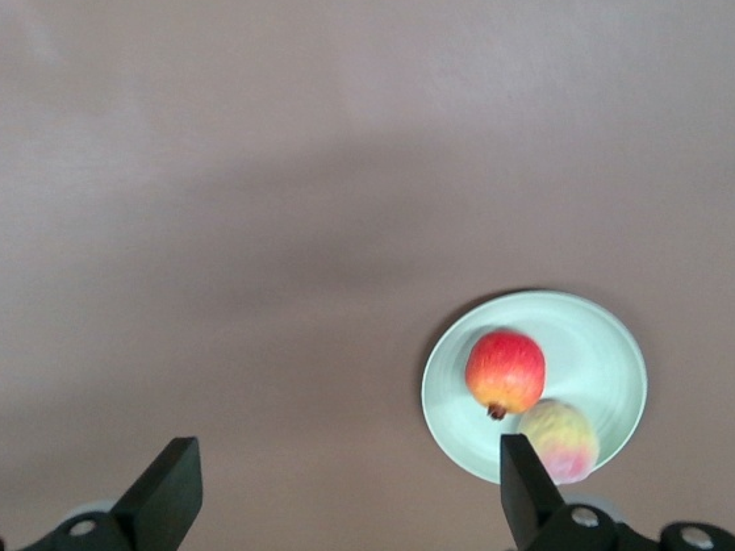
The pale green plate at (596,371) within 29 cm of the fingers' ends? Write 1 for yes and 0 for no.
0
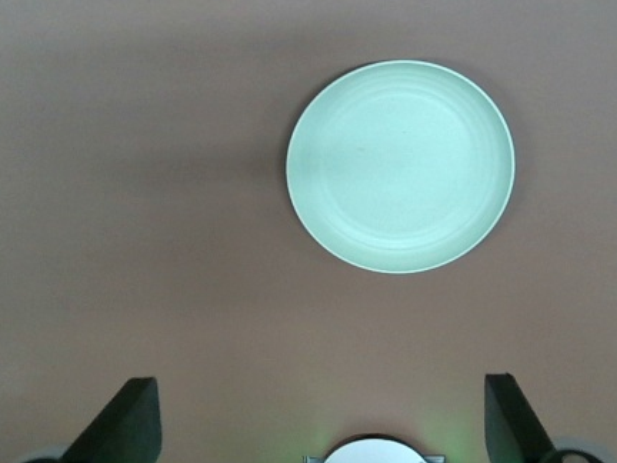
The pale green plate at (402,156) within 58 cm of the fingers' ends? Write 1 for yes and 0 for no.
1
